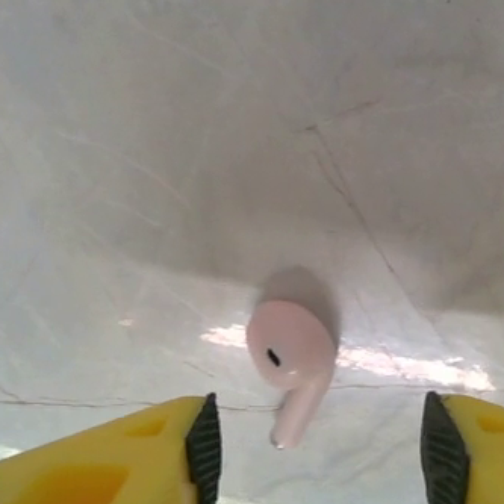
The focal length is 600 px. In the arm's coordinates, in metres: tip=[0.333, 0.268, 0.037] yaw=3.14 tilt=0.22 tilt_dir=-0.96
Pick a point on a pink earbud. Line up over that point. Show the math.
Pink earbud: pixel (291, 359)
Going straight down, the gripper lands at: (334, 352)
Offset right in the image ~ -0.008 m
Offset up in the image ~ 0.000 m
Image right, in the arm's axes = (cos(yaw), sin(yaw)) = (cos(3.14), sin(3.14)) = (-1.000, 0.002)
Image up, in the arm's axes = (-sin(yaw), cos(yaw)) = (-0.002, -1.000)
Move = offset right * image right + offset up * image up = -0.008 * (-1.000, 0.002) + 0.000 * (-0.002, -1.000) = (0.008, 0.000) m
New position = tip + move = (0.333, 0.268) + (0.008, 0.000) = (0.341, 0.268) m
Length of the move = sqrt(0.008**2 + 0.000**2) = 0.008 m
Lined up before moving (within 0.02 m)? 0.008 < 0.02, so yes
